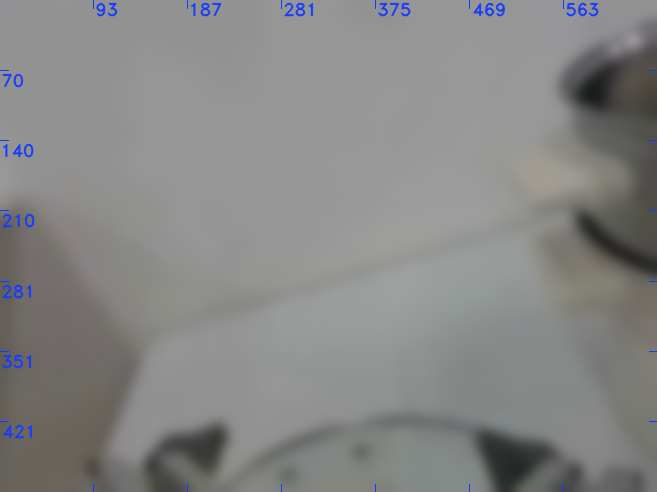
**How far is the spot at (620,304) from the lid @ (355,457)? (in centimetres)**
They're about 21.3 centimetres apart.

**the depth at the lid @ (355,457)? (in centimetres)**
It's about 44.7 centimetres away.

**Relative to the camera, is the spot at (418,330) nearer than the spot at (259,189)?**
yes

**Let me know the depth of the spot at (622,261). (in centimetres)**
Looks like 31.2 centimetres.

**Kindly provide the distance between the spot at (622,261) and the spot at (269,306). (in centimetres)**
Approximately 45.2 centimetres.

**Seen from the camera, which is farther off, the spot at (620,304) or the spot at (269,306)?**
The spot at (269,306) is further.

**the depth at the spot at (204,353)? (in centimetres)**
Its depth is about 66.0 centimetres.

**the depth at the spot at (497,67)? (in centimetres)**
It's roughly 63.3 centimetres from the lens.

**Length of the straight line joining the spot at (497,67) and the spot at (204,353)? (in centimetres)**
Around 40.6 centimetres, point to point.

